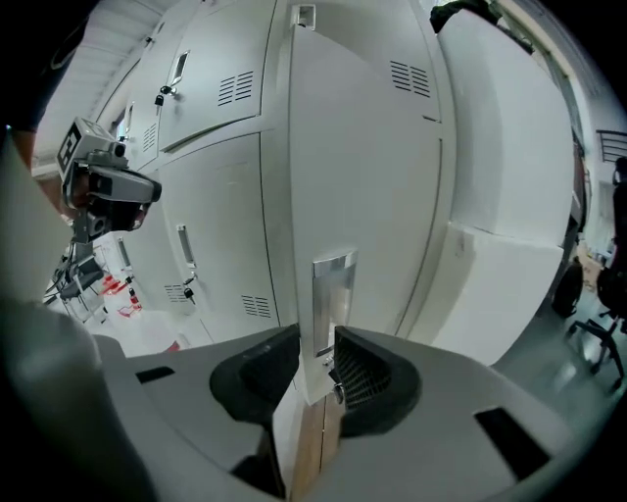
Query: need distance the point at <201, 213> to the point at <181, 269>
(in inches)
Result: 7.6 inches
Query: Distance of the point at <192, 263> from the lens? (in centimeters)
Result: 31.1 centimeters.
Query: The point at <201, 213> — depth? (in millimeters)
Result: Around 258 millimeters.
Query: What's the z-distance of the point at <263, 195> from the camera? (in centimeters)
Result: It's about 23.3 centimeters away.
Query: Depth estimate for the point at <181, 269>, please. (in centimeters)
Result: Its depth is about 32.3 centimeters.
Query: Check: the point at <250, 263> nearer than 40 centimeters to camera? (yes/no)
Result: yes
